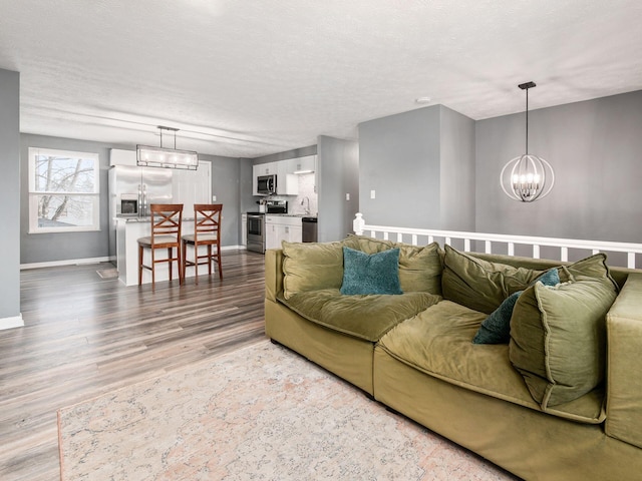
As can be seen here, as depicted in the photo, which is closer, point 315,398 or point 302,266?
point 315,398

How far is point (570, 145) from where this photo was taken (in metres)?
4.41

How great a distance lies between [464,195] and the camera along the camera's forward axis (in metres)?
4.96

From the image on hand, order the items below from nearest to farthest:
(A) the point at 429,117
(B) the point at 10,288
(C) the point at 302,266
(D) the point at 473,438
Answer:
(D) the point at 473,438 < (C) the point at 302,266 < (B) the point at 10,288 < (A) the point at 429,117

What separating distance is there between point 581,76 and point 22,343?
5.69m

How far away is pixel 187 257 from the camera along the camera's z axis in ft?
18.0

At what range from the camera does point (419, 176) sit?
456cm

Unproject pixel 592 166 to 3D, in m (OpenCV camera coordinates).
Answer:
(3.35, -0.91, 4.27)

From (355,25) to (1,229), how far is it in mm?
3611

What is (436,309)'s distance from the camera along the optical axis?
218 cm

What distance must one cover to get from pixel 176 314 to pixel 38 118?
154 inches

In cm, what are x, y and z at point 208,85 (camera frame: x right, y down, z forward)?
(-120, -164, 367)

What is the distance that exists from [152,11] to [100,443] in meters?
2.57

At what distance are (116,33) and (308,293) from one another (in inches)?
94.6

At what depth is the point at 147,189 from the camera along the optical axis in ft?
23.2

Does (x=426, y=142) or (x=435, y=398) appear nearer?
(x=435, y=398)

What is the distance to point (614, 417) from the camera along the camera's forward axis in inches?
47.2

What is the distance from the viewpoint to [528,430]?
4.53 feet

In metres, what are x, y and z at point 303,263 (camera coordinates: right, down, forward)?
(-0.14, 0.18, 2.75)

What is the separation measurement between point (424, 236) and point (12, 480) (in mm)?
4436

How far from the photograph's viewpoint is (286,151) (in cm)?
802

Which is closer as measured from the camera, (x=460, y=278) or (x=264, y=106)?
(x=460, y=278)

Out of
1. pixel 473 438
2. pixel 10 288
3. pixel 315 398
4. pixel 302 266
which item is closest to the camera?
pixel 473 438
